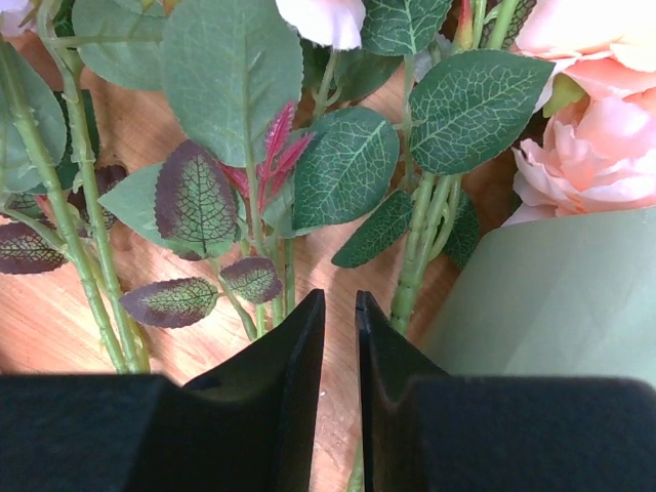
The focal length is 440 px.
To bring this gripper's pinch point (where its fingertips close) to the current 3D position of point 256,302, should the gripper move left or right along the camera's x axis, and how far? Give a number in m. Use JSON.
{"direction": "left", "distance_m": 0.026}

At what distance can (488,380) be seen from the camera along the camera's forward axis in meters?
0.03

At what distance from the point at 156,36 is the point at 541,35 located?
0.351ft

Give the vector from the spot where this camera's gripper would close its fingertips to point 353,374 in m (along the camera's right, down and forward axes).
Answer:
(0.005, 0.030, 0.017)

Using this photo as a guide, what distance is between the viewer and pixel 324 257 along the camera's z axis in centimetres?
16.0

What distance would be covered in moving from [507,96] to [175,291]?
0.362 feet

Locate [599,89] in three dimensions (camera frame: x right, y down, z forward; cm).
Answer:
(6.3, -3.7, 9.8)

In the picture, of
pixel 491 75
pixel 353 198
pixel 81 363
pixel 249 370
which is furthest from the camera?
pixel 81 363

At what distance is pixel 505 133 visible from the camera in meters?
0.11

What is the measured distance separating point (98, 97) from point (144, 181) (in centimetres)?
5.9

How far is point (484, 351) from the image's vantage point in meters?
0.12

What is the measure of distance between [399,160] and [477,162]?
3.0 centimetres

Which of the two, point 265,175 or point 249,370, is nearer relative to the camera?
point 249,370

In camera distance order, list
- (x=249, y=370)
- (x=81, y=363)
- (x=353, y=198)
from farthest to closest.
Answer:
(x=81, y=363)
(x=353, y=198)
(x=249, y=370)

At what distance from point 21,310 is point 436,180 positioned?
16.0 cm

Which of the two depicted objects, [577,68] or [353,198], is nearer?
[577,68]

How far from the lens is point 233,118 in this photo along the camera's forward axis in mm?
113

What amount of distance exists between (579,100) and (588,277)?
0.146 ft

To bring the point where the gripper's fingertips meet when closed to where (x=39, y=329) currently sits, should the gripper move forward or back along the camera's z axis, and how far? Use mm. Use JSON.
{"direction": "forward", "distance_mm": 25}

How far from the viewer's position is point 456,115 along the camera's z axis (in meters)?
0.11

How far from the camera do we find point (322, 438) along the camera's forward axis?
0.17m

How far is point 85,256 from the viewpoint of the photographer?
154 millimetres

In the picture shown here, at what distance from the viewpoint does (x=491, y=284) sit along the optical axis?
11.8 centimetres

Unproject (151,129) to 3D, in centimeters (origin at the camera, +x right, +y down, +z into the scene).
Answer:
(-6.2, -4.1, 15.9)

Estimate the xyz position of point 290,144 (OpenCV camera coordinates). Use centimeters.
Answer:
(-1.0, -2.9, 12.5)

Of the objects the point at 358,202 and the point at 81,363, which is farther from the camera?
the point at 81,363

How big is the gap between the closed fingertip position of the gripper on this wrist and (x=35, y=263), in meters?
0.10
